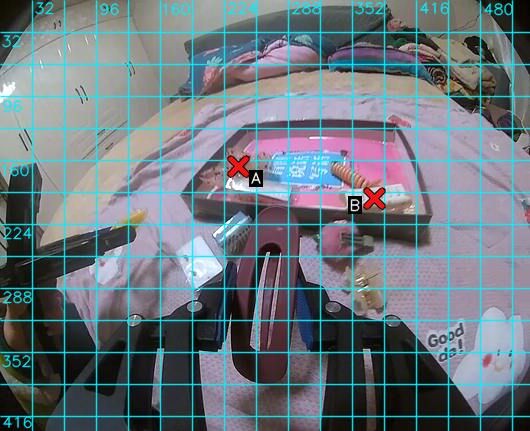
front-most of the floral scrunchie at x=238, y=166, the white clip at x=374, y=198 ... white clip
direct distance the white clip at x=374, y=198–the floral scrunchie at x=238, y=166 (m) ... 0.191
